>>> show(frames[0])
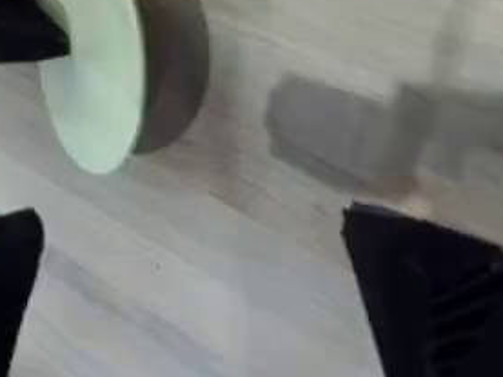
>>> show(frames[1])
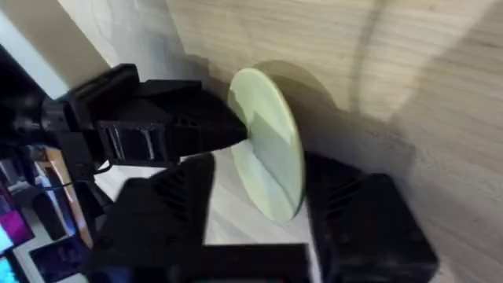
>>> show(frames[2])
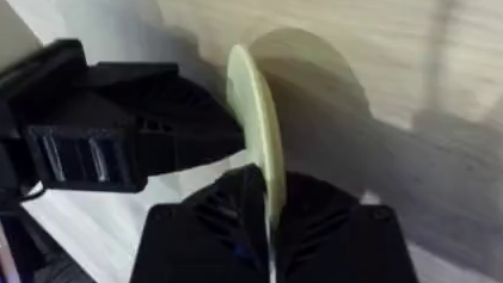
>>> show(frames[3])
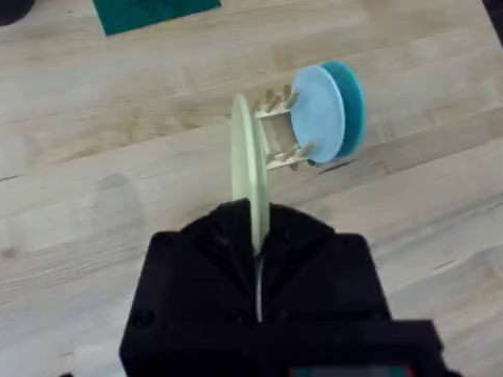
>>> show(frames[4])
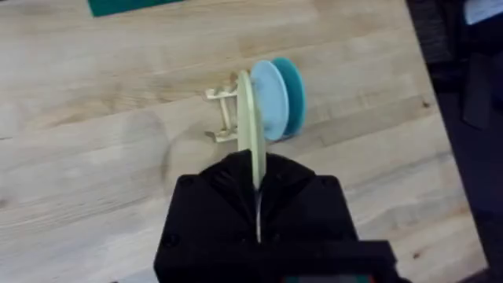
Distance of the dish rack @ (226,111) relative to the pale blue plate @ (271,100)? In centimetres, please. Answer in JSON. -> {"estimate_cm": 8.7}
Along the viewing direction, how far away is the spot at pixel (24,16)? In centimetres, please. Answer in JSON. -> {"estimate_cm": 40.8}
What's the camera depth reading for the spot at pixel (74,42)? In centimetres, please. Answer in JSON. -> {"estimate_cm": 42.1}
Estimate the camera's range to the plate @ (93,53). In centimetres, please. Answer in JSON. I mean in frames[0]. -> {"estimate_cm": 32.2}
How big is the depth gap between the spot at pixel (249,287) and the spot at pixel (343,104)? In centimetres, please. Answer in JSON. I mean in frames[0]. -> {"estimate_cm": 6.0}
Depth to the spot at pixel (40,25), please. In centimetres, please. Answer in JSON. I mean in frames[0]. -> {"estimate_cm": 32.9}
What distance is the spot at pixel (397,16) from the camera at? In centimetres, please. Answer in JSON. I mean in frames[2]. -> {"estimate_cm": 17.0}
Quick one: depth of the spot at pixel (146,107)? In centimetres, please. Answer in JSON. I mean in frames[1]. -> {"estimate_cm": 21.6}
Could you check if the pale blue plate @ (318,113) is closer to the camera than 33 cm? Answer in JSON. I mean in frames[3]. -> {"estimate": false}
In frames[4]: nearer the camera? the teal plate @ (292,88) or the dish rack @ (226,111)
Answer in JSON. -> {"estimate": "teal plate"}
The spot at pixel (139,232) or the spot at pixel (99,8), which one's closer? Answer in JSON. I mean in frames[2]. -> {"estimate": "spot at pixel (99,8)"}
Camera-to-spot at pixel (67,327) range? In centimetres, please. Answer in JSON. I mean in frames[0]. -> {"estimate_cm": 43.8}
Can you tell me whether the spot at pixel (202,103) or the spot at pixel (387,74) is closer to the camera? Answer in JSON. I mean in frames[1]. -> {"estimate": "spot at pixel (387,74)"}
